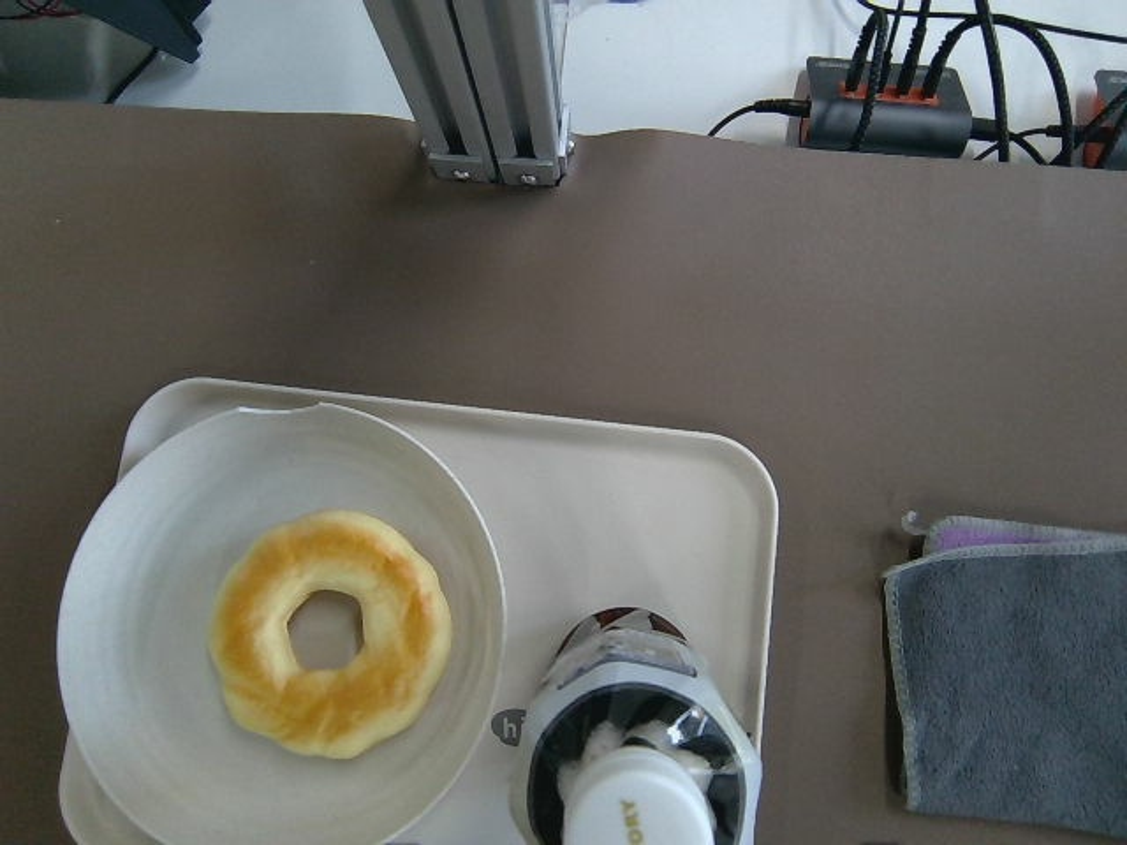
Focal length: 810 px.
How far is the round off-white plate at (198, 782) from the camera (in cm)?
35.8
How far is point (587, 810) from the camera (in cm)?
17.7
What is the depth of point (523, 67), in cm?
31.7
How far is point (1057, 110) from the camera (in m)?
0.500
